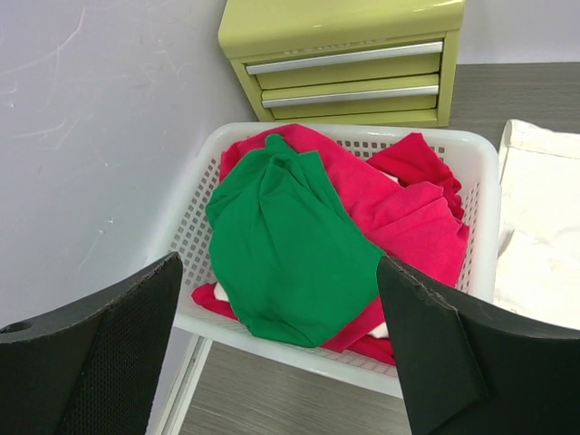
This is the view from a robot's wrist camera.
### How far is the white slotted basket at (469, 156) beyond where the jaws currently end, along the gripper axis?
Approx. 7.7 inches.

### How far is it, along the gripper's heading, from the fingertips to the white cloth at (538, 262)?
4.7 inches or so.

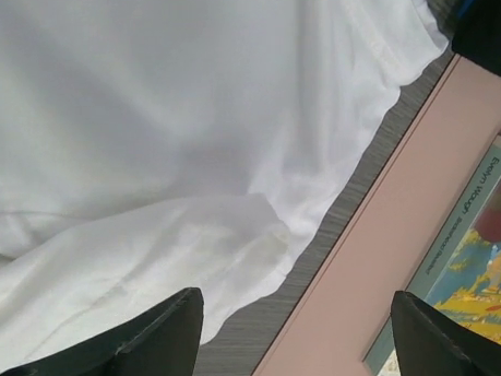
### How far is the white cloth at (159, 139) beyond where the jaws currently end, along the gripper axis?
Approx. 2.1 inches.

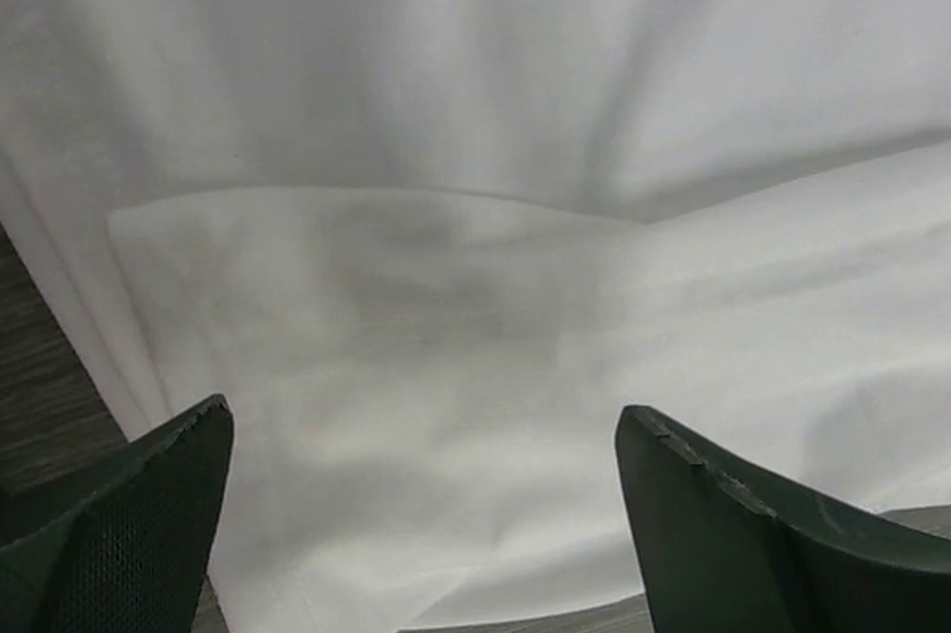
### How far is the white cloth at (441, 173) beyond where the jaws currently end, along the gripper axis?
Approx. 1.6 inches.

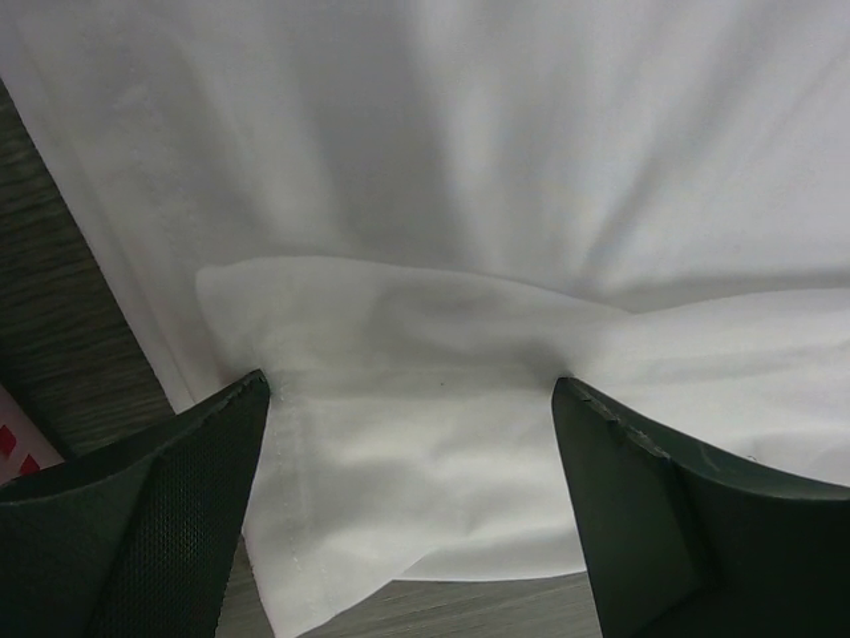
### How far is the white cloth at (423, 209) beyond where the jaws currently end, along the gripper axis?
Approx. 0.9 inches.

